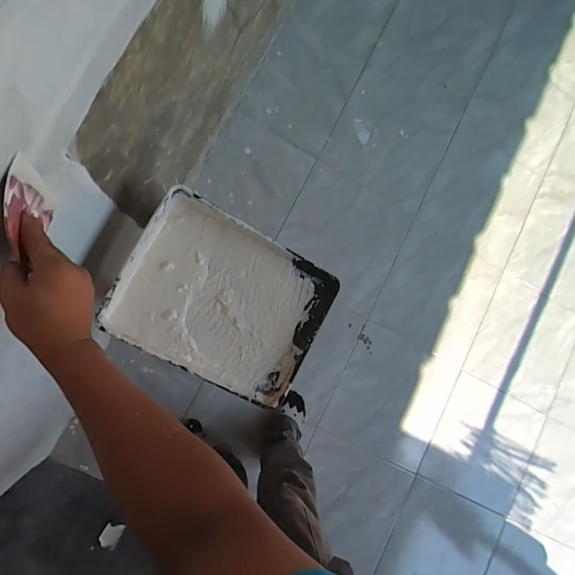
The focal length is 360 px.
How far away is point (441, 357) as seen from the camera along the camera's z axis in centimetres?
127.9

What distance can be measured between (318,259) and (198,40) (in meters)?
0.707

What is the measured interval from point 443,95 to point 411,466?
1273 mm

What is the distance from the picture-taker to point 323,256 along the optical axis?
1.194 meters

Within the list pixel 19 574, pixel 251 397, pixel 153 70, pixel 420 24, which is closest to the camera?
pixel 153 70

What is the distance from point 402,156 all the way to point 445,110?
0.735ft

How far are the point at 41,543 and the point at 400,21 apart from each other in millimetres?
2030

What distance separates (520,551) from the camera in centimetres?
126.0

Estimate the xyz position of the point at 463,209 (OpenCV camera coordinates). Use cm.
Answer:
(60.0, -26.5, 126.4)

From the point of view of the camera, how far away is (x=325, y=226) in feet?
3.899

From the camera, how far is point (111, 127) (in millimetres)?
483

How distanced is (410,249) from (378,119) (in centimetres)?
45.0

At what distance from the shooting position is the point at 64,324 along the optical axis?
345 mm

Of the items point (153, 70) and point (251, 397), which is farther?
point (251, 397)

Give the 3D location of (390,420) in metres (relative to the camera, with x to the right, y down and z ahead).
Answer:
(0.344, 0.447, 1.211)

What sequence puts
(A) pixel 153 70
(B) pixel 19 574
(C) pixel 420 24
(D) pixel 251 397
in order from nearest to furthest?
(A) pixel 153 70, (D) pixel 251 397, (B) pixel 19 574, (C) pixel 420 24

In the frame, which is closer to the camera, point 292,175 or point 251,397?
point 251,397

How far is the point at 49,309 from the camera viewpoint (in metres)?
0.339

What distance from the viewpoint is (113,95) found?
44.8 cm

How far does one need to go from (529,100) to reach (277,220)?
38.81 inches

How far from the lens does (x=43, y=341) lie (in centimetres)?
34.1

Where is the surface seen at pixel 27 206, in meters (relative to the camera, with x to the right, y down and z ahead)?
(-0.276, -0.085, 0.374)

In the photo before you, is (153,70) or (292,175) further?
(292,175)
